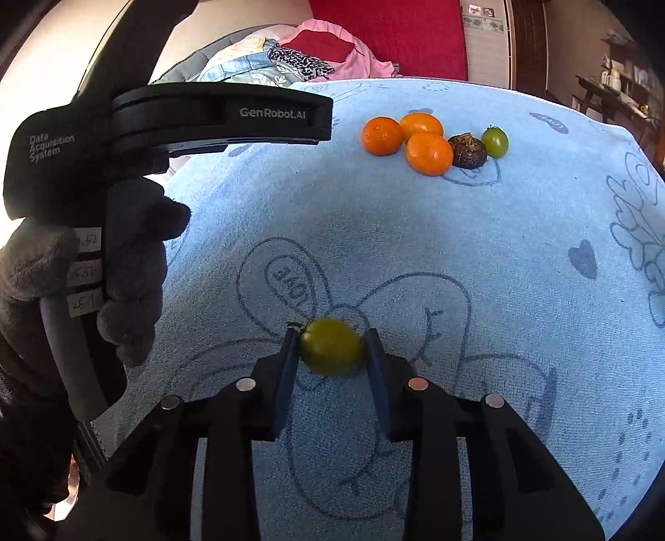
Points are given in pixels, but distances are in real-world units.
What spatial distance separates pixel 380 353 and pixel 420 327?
0.038m

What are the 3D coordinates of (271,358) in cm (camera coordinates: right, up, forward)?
(-2.3, -3.4, 9.6)

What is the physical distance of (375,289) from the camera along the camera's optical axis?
0.477ft

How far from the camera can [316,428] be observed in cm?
10.9

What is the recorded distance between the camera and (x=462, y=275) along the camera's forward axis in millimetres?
136

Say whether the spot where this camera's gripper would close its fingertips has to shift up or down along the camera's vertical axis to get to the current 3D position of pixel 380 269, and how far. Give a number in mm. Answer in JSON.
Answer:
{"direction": "up", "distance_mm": 39}

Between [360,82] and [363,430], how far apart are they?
1.747 feet

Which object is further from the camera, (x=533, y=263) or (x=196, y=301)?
(x=196, y=301)

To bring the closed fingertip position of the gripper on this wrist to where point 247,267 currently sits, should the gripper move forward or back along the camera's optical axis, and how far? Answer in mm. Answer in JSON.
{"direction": "forward", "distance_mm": 45}

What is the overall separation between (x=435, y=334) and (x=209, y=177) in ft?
0.958

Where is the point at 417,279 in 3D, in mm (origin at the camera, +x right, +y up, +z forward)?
(51, -3, 143)

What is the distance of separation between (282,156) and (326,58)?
153.8cm

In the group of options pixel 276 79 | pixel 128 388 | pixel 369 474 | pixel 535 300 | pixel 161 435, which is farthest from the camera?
pixel 276 79

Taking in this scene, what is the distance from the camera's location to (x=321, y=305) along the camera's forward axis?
5.81 inches

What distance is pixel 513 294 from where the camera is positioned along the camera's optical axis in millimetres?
121

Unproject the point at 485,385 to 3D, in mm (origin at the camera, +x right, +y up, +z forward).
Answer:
(76, -55, 100)

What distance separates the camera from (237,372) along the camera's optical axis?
0.133m

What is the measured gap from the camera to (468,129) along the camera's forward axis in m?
0.227

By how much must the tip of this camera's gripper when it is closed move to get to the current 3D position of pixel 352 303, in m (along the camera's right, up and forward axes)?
(0.012, 0.019, 0.015)

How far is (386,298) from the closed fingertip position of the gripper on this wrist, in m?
0.040

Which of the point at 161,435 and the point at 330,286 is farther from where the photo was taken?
the point at 330,286

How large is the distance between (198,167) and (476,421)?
0.386 m

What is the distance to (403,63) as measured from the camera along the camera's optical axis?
2.100 m

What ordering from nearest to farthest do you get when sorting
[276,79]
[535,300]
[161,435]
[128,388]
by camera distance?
1. [161,435]
2. [535,300]
3. [128,388]
4. [276,79]

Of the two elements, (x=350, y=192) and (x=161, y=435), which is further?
(x=350, y=192)

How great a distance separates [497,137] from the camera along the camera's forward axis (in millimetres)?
175

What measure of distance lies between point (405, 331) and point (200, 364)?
12.4 cm
